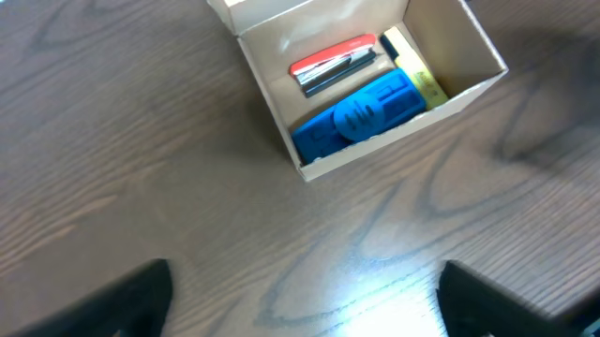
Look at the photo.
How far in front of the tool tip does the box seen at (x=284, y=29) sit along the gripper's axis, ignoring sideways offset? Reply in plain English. Counting only the direction the gripper points, the box seen at (x=284, y=29) is ahead of the jaw tips by 247 mm.
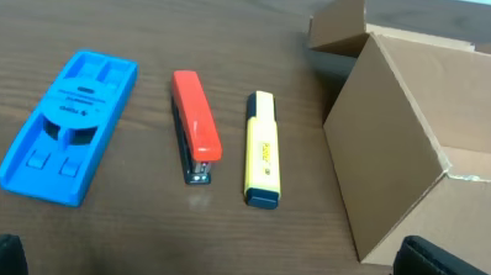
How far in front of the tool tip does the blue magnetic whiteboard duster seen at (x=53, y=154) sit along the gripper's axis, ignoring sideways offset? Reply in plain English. Counting only the direction the gripper points, the blue magnetic whiteboard duster seen at (x=53, y=154) is ahead of the jaw tips by 163 mm.
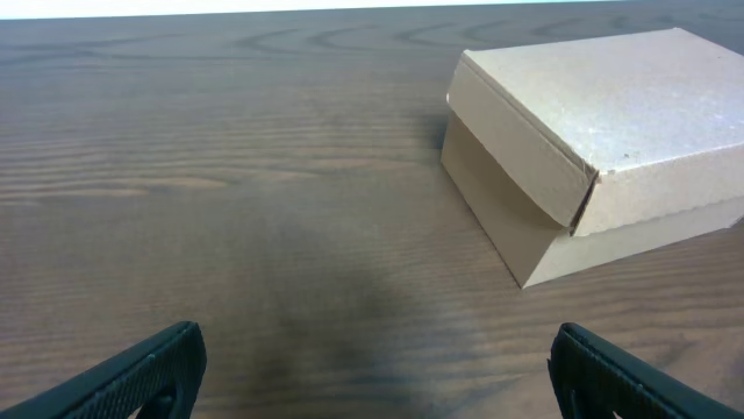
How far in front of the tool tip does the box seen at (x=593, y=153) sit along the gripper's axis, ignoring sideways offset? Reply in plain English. Counting only the direction the gripper points, the box seen at (x=593, y=153) is ahead of the jaw tips by 100 mm.
